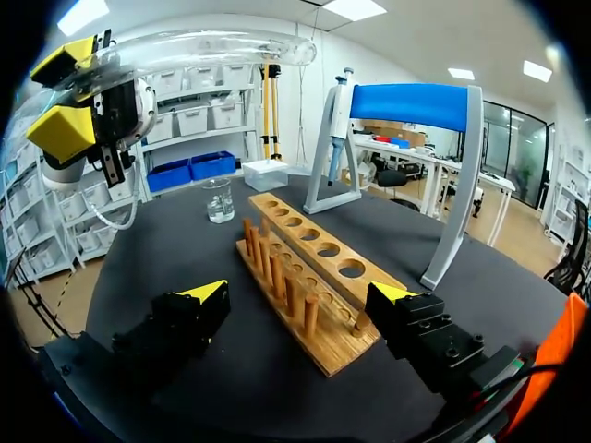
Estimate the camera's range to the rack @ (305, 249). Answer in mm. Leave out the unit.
169
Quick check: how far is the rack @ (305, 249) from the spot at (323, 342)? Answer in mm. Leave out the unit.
91
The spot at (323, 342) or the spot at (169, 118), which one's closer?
spot at (323, 342)
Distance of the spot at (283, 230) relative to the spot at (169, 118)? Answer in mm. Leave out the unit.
1687
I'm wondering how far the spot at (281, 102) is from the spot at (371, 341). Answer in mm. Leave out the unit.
2639
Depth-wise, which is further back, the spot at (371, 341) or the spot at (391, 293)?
spot at (371, 341)
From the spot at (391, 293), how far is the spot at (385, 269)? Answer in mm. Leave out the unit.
191
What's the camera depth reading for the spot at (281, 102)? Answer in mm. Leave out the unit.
2230
